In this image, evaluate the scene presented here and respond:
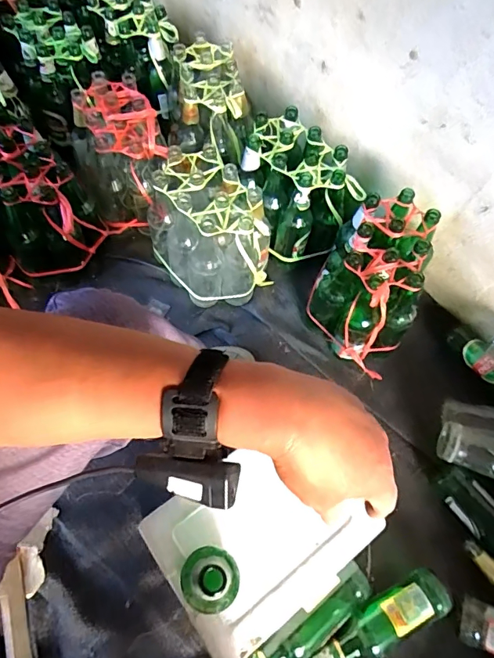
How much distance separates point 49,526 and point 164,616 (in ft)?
0.79

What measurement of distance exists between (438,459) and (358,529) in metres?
0.26

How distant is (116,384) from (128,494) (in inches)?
23.43

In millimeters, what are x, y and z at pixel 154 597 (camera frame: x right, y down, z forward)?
(-153, 437, 731)

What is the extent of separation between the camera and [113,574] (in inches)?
29.34

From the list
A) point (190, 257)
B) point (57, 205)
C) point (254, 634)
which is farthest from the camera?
point (190, 257)

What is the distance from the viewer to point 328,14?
2.676 ft

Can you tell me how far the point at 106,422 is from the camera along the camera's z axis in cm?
29.3

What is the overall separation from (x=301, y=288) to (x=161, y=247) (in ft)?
1.08

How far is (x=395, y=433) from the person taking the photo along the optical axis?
2.939ft

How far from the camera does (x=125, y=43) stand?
39.34 inches

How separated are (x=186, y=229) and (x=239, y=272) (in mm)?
136

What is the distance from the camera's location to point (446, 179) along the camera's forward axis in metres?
0.82

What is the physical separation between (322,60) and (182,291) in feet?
1.85

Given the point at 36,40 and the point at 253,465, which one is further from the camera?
the point at 36,40

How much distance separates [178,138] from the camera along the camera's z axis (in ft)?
3.24

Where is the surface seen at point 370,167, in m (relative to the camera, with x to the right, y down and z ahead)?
(0.263, -0.348, 0.946)

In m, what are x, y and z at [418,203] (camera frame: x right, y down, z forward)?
(0.340, -0.251, 0.888)

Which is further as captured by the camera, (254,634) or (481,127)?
(481,127)

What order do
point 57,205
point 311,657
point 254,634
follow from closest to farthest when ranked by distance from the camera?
point 254,634 < point 311,657 < point 57,205

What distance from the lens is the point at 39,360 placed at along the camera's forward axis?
0.932ft

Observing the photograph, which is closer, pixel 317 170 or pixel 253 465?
pixel 253 465

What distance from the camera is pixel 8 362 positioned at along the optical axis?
0.28 m
